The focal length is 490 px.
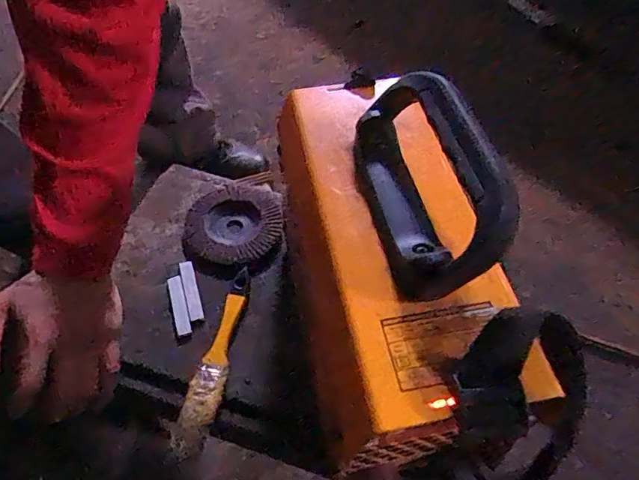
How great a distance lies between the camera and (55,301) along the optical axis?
40.8 centimetres

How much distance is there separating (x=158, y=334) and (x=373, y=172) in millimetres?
255

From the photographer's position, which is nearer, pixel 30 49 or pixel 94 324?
pixel 30 49

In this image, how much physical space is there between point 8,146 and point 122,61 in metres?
0.363

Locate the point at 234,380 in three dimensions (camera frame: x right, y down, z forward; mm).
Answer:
(-71, 117, 409)

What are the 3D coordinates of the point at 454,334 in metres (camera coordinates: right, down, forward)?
(0.067, 0.047, 0.242)

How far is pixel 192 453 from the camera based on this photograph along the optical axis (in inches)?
14.65

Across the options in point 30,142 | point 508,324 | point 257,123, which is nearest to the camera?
point 508,324

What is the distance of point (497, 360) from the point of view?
0.259 metres

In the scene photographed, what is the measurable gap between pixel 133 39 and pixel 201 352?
25.2cm

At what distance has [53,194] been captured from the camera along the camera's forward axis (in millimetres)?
386

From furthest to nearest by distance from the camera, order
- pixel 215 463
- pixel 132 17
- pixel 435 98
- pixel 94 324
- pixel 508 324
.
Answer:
pixel 215 463
pixel 94 324
pixel 132 17
pixel 435 98
pixel 508 324

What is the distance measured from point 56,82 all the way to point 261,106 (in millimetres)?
843

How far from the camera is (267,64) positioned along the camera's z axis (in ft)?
4.104

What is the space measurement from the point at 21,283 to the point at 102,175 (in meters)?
0.116

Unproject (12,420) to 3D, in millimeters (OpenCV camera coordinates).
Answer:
(-354, 208, 564)

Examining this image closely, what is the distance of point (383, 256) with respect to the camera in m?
0.270

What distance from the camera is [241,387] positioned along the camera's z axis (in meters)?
0.408

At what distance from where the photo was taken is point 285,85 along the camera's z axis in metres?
1.211

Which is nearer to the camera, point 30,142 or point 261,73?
point 30,142

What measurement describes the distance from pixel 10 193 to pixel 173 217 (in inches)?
10.80

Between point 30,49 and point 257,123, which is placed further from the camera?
point 257,123

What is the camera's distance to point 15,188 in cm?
63.7
